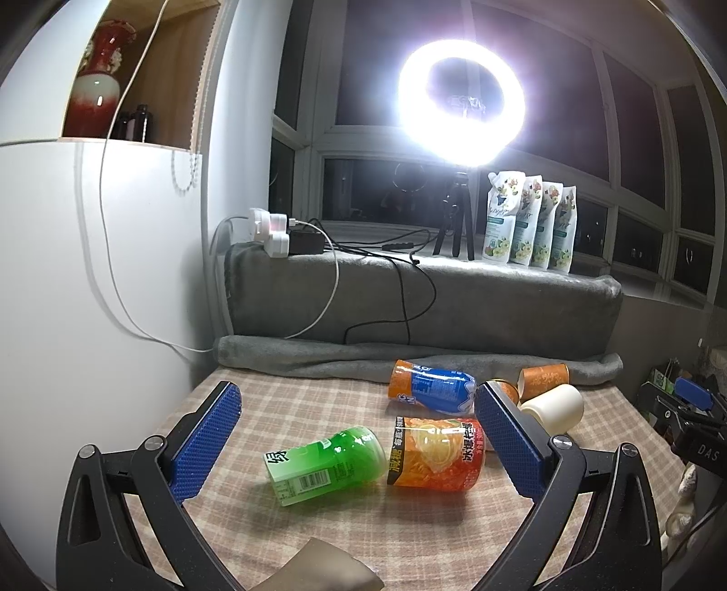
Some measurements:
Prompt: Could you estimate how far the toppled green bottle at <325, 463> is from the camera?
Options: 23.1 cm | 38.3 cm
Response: 23.1 cm

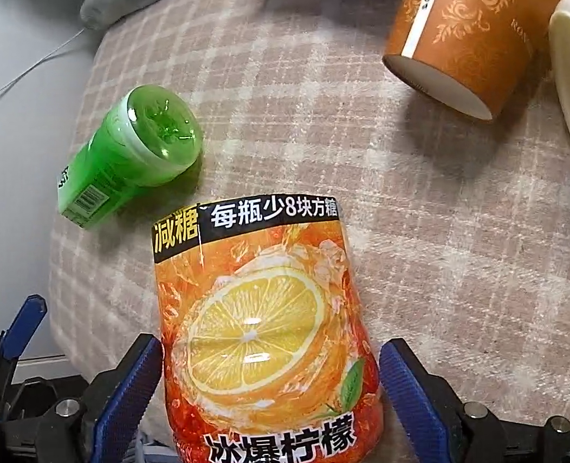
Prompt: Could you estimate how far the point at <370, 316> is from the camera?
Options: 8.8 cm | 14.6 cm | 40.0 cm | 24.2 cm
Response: 14.6 cm

